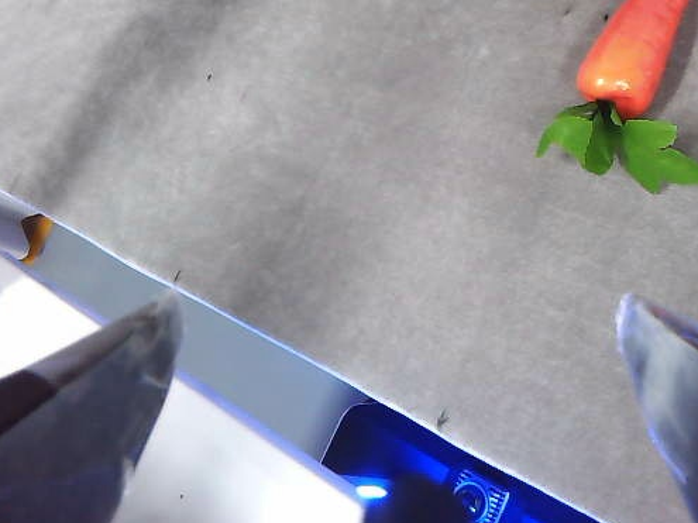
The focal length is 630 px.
Seen from my wrist camera, is the carrot near (649, 10) above or below my line, and how far?
3.9 centimetres up

Is the gripper going to be short of the carrot near (649, 10) even after moving 10 centimetres in the direction it points?
Yes

how far left or right do the fingers have to go to be in line with the carrot near (649, 10)
12.8 centimetres right

